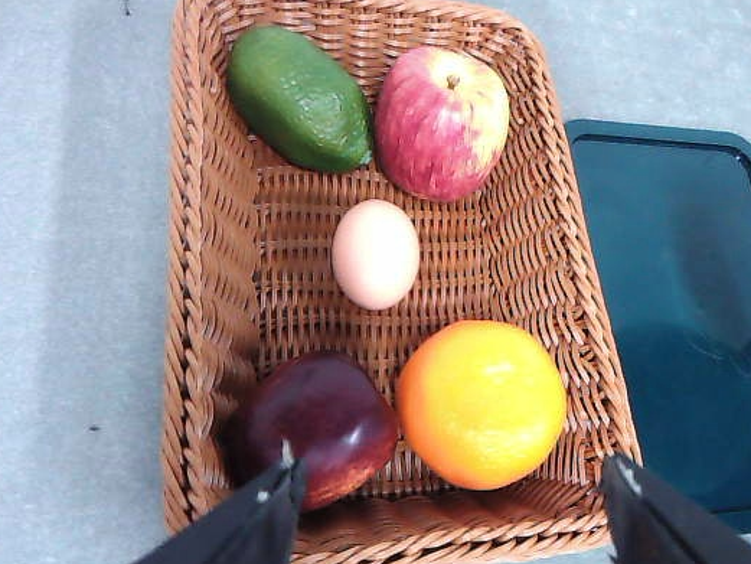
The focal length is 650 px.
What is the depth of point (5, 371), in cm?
29.6
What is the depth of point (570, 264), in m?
0.33
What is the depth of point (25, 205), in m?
0.33
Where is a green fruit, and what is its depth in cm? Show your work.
Location: (294, 95)
Edges: (267, 141), (335, 61)
Span in the image = sqrt((335 - 267)^2 + (141 - 61)^2) = 105 px
Real span ≈ 5.4 cm
Depth = focal length * real span / span in the image = 650 * 5.4 / 105 = 33.4 cm
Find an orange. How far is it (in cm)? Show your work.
Location: (480, 394)
Edges: (423, 343), (541, 461)
Span in the image = sqrt((541 - 423)^2 + (461 - 343)^2) = 167 px
Real span ≈ 7.3 cm
Depth = focal length * real span / span in the image = 650 * 7.3 / 167 = 28.4 cm
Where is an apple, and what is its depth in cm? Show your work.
Location: (443, 103)
Edges: (424, 196), (457, 53)
Span in the image = sqrt((457 - 424)^2 + (196 - 53)^2) = 147 px
Real span ≈ 7.5 cm
Depth = focal length * real span / span in the image = 650 * 7.5 / 147 = 33.2 cm
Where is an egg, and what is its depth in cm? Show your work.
Location: (375, 243)
Edges: (375, 199), (375, 309)
Span in the image = 309 - 199 = 110 px
Real span ≈ 5.6 cm
Depth = focal length * real span / span in the image = 650 * 5.6 / 110 = 33.1 cm
